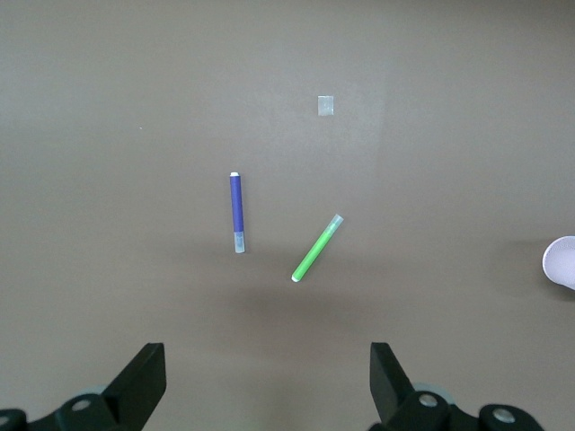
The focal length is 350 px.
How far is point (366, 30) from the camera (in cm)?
52.7
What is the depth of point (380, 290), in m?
0.581
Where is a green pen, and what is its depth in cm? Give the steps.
Location: (317, 250)
Edges: (293, 281), (340, 216)
Span in the image = sqrt((340 - 293)^2 + (281 - 216)^2) = 80 px
Actual span ≈ 13.1 cm
Depth = focal length * actual span / span in the image = 350 * 13.1 / 80 = 57.3 cm
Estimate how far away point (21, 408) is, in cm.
65.0
